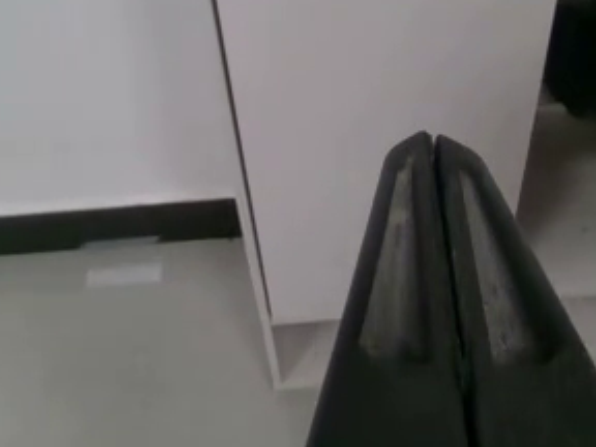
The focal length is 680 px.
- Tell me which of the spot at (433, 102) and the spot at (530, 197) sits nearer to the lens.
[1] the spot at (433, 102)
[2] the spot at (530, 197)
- [1] the spot at (433, 102)
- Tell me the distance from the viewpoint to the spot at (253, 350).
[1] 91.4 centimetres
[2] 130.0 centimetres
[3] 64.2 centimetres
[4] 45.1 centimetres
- [1] 91.4 centimetres
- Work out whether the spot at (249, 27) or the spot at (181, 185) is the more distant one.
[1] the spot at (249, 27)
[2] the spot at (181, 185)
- [2] the spot at (181, 185)
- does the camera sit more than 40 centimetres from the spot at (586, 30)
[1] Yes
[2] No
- [1] Yes
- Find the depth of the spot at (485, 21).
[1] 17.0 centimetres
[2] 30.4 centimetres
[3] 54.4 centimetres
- [3] 54.4 centimetres
